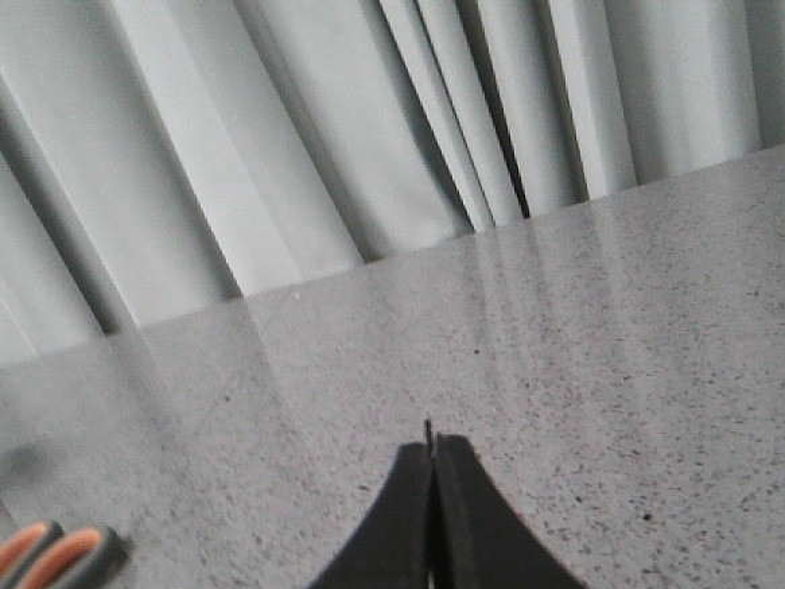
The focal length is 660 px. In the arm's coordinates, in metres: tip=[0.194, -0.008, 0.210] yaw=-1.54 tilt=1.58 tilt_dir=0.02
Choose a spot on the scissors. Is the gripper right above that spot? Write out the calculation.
Scissors: pixel (51, 566)
Where the gripper would land: below the image
Error right in the image ≈ -0.215 m
Error up in the image ≈ 0.152 m
Image right, in the arm's axes = (cos(yaw), sin(yaw)) = (cos(-1.54), sin(-1.54)) = (0.031, -1.000)
Image up, in the arm's axes = (-sin(yaw), cos(yaw)) = (1.000, 0.031)
Move = error right × image right + error up × image up = -0.215 × (0.031, -1.000) + 0.152 × (1.000, 0.031) = (0.145, 0.220) m
New position = tip + move = (0.194, -0.008) + (0.145, 0.220) = (0.339, 0.212) m
Length of the move = √(0.145² + 0.220²) = 0.263 m
Lined up (within 0.02 m)? 0.263 ≥ 0.02, so no
